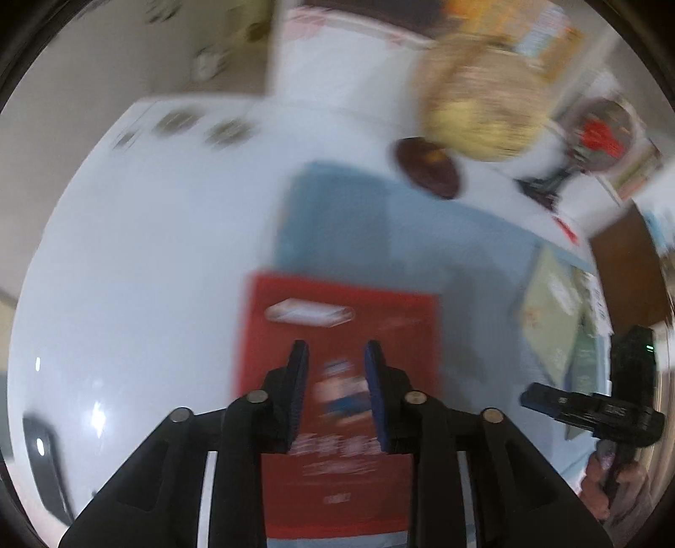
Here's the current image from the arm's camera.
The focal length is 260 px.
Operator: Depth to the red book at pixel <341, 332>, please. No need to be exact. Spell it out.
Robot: Nineteen centimetres
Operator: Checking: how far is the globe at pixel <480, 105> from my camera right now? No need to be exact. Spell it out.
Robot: Eighteen centimetres
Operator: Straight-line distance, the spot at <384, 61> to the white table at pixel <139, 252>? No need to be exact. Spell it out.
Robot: Forty-two centimetres
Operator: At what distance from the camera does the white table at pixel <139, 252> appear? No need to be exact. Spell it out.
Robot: Twenty-one centimetres
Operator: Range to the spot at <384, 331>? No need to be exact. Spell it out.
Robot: Twenty centimetres
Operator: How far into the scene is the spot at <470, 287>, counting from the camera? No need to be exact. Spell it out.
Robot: Twenty-eight centimetres
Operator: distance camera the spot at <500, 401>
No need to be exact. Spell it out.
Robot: Twenty-three centimetres
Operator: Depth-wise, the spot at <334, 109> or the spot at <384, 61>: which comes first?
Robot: The spot at <384, 61>
